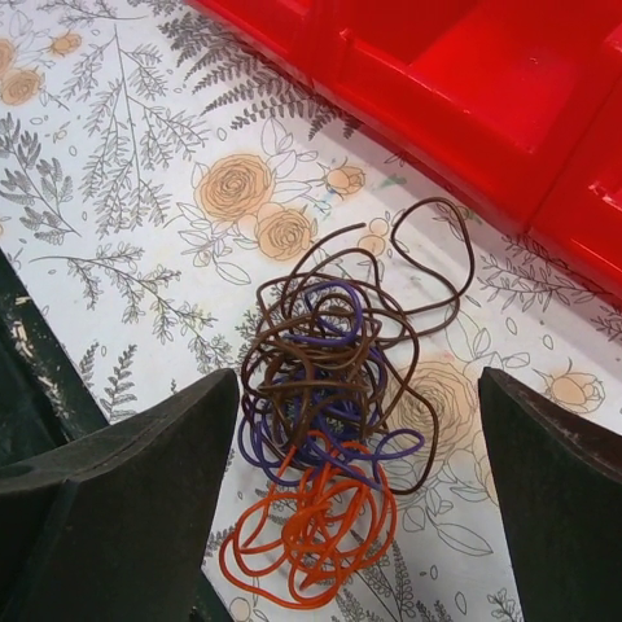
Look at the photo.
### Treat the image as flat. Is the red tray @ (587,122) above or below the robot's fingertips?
Above.

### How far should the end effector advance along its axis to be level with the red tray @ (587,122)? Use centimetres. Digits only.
7.2

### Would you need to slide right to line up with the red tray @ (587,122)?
Yep.

